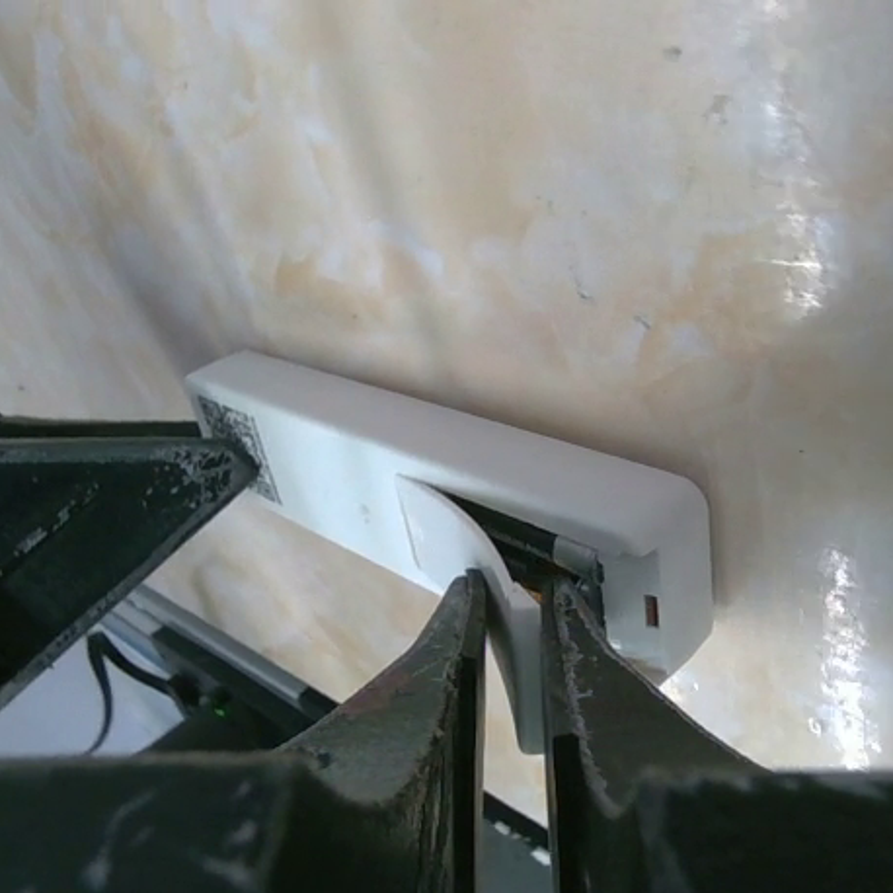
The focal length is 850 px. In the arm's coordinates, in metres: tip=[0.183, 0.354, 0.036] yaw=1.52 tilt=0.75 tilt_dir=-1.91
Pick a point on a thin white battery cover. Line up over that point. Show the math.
Thin white battery cover: at (443, 521)
Spot straight below the gripper: (608, 519)
Error right in the image ≈ -0.020 m
Error up in the image ≈ 0.002 m
Image right, in the arm's axes = (cos(yaw), sin(yaw)) = (cos(1.52), sin(1.52)) = (0.051, 0.999)
Image up, in the arm's axes = (-sin(yaw), cos(yaw)) = (-0.999, 0.051)
Move = error right × image right + error up × image up = -0.020 × (0.051, 0.999) + 0.002 × (-0.999, 0.051) = (-0.003, -0.020) m
New position = tip + move = (0.183, 0.354) + (-0.003, -0.020) = (0.180, 0.334) m
Length of the move = √((-0.003)² + (-0.020)²) = 0.02022 m
Lined up to begin with (within 0.02 m)? 0.02022 ≥ 0.02, so no
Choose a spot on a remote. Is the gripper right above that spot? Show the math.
Remote: at (342, 441)
Spot straight below the gripper: (608, 519)
Error right in the image ≈ -0.054 m
Error up in the image ≈ 0.002 m
Image right, in the arm's axes = (cos(yaw), sin(yaw)) = (cos(1.52), sin(1.52)) = (0.051, 0.999)
Image up, in the arm's axes = (-sin(yaw), cos(yaw)) = (-0.999, 0.051)
Move = error right × image right + error up × image up = -0.054 × (0.051, 0.999) + 0.002 × (-0.999, 0.051) = (-0.005, -0.054) m
New position = tip + move = (0.183, 0.354) + (-0.005, -0.054) = (0.178, 0.300) m
Length of the move = √((-0.005)² + (-0.054)²) = 0.054 m
Lined up (within 0.02 m)? 0.054 ≥ 0.02, so no
